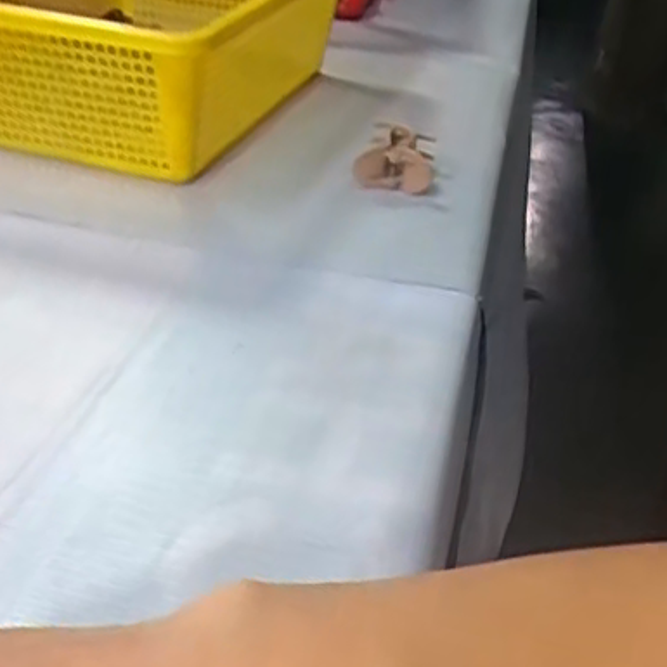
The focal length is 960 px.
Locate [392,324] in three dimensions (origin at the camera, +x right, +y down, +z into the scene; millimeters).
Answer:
(30, -4, 495)

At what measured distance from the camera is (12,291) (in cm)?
51.1

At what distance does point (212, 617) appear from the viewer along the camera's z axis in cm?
24.5

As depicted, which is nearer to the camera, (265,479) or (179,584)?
(179,584)

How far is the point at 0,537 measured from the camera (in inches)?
14.44

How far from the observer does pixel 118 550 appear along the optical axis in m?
0.365

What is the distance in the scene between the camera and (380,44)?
0.880 m

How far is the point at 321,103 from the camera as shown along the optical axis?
81.0 cm

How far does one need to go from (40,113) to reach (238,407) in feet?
0.927

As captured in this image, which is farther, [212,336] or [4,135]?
[4,135]

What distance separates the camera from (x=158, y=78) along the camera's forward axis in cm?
57.0

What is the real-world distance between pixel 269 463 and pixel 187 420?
46 mm

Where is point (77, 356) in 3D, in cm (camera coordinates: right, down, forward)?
(-12.2, 1.1, 46.5)

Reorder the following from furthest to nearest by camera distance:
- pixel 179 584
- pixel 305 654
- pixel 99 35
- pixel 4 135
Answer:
1. pixel 4 135
2. pixel 99 35
3. pixel 179 584
4. pixel 305 654

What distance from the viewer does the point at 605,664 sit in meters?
0.241

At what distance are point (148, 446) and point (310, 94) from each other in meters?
0.474

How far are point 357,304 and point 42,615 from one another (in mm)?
242

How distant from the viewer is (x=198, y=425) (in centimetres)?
43.0

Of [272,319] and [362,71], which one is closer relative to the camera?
[272,319]

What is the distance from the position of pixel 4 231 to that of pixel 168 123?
0.116m

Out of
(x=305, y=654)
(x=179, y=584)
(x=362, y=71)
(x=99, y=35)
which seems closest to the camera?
(x=305, y=654)

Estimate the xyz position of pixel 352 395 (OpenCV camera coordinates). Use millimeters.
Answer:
(9, 30, 455)

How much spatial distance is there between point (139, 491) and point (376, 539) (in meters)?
0.102
